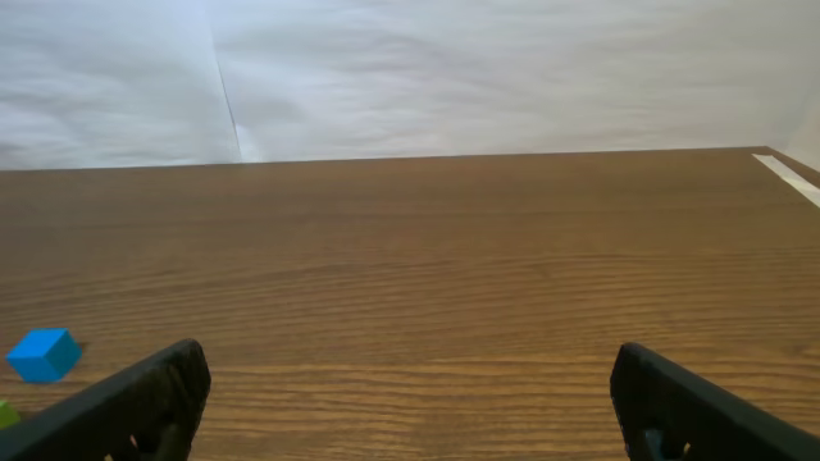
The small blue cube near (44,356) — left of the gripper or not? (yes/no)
yes
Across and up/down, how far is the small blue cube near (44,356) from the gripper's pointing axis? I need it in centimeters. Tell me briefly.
Move 26.3 cm left and 14.3 cm down.
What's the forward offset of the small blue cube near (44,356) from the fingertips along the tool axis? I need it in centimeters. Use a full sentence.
The remaining forward travel before the fingers are even with the small blue cube near (44,356) is 14.2 cm.
